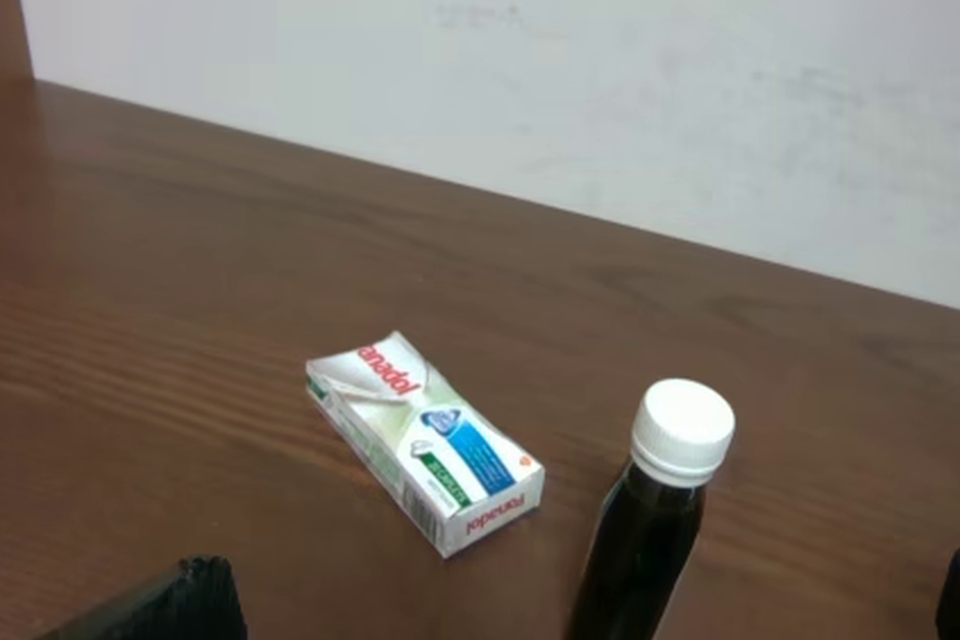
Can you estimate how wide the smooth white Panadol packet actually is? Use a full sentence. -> The estimated width of the smooth white Panadol packet is 4.8 centimeters.
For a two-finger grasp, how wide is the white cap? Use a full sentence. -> Measured across, the white cap comes to 2.9 centimeters.
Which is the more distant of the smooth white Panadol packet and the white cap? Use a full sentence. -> Comparing the white cap and the smooth white Panadol packet, the more distant object is the smooth white Panadol packet.
